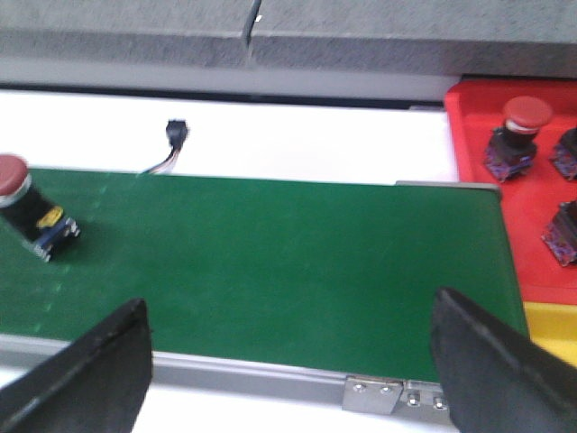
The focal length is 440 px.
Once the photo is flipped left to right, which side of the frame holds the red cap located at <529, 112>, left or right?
left
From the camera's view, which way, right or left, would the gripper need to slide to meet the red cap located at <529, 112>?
right
